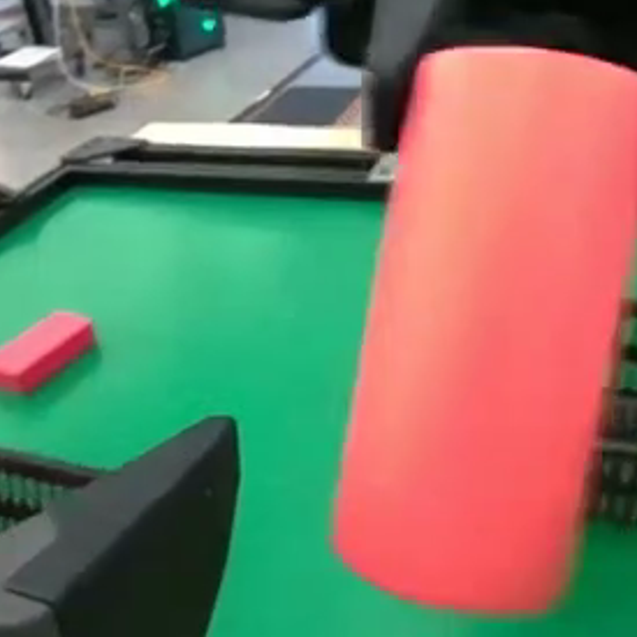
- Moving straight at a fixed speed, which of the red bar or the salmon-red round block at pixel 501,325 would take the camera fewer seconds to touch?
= the salmon-red round block
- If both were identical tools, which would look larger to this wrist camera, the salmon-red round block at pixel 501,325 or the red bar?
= the salmon-red round block
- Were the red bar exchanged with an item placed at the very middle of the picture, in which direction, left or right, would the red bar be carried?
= right
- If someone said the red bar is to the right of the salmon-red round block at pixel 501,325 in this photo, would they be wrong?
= yes
